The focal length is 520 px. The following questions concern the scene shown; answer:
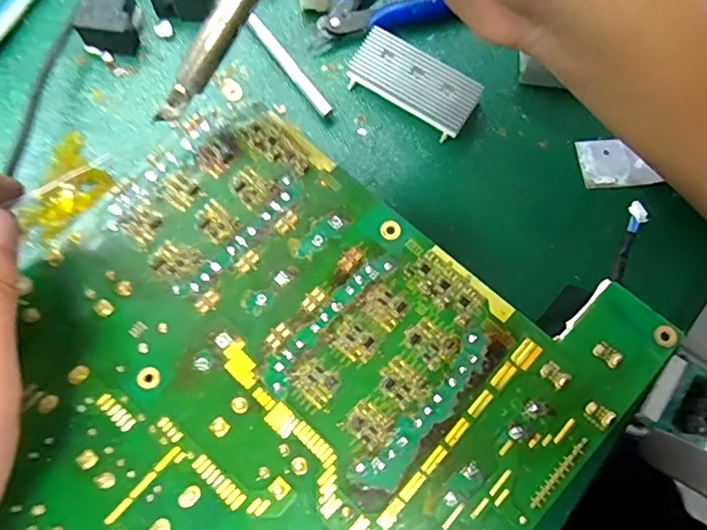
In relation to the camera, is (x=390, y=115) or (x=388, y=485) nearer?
(x=388, y=485)

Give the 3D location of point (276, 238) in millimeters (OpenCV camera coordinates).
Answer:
(-30, -10, 198)

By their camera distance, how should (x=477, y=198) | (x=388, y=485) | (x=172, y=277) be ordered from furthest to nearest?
(x=477, y=198)
(x=172, y=277)
(x=388, y=485)

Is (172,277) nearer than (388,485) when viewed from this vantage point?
No

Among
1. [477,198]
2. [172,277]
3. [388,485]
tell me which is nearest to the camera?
[388,485]

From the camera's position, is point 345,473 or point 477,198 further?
point 477,198

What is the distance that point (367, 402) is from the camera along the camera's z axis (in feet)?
0.592

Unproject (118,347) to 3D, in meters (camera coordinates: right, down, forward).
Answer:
(-0.086, 0.030, 0.189)

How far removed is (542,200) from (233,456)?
199 mm

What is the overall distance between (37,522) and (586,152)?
296mm

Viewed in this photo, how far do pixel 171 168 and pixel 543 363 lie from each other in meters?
0.159

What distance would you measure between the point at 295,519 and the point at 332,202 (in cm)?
11.3

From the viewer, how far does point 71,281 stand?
0.196m

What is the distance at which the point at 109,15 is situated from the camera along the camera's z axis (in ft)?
0.895

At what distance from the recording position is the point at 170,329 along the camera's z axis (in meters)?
0.190

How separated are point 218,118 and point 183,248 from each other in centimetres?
5.7

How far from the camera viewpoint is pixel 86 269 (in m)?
0.197

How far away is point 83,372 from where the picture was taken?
7.34 inches

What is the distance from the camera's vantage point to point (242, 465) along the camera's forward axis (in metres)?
0.177

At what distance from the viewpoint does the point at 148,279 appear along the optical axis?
195mm

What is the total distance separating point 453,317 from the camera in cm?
18.6

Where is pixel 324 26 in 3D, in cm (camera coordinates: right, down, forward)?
(-1.7, -13.5, 29.4)

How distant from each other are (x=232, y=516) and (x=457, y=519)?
0.075 m
